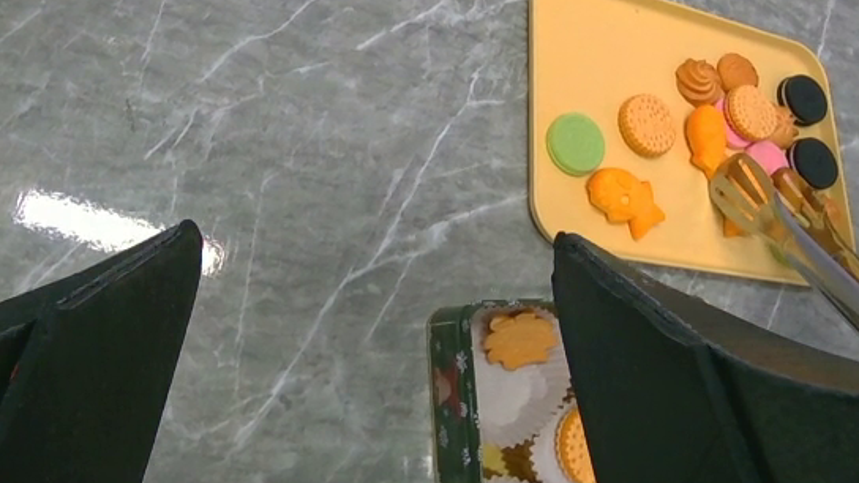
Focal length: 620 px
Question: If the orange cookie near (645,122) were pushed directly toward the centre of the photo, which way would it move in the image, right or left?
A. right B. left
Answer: B

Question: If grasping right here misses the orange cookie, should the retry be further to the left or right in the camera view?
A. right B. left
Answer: A

